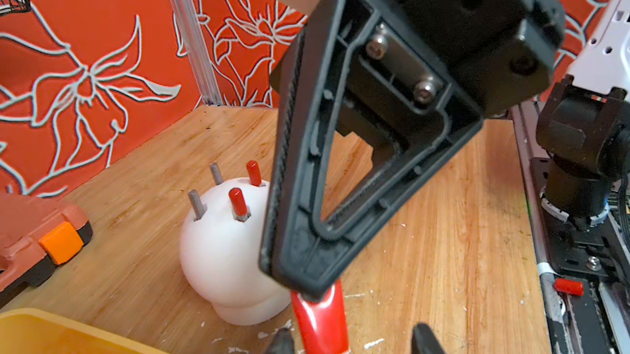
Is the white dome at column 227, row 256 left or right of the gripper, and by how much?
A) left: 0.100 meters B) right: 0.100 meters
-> A
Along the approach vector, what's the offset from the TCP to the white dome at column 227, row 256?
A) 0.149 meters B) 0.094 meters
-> A
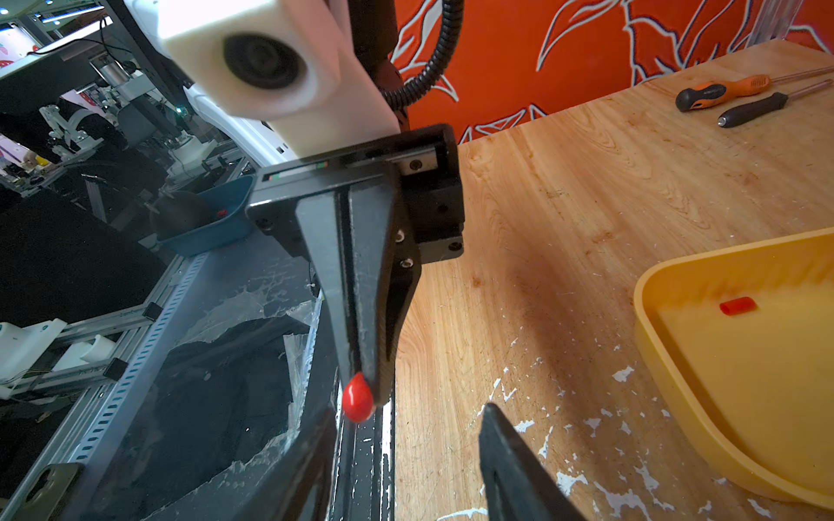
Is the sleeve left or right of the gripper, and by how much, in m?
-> left: 0.017 meters
